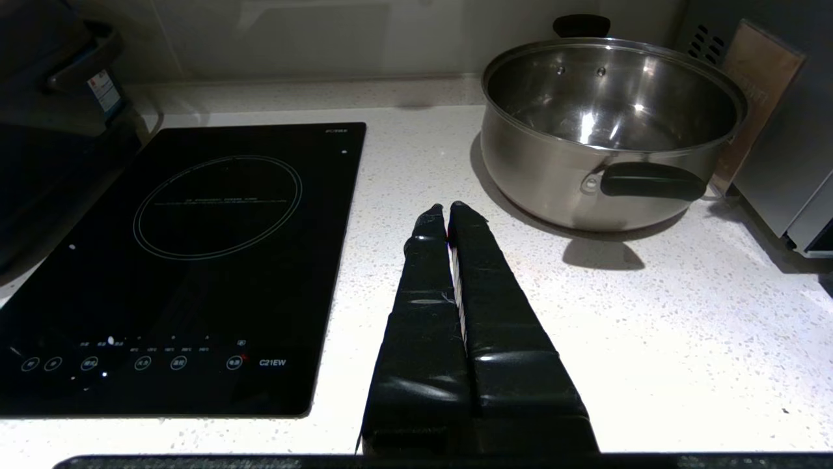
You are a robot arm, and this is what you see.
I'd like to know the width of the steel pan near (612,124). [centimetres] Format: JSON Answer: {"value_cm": 19.1}
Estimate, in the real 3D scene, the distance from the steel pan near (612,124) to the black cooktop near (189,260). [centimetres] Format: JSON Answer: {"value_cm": 43.9}
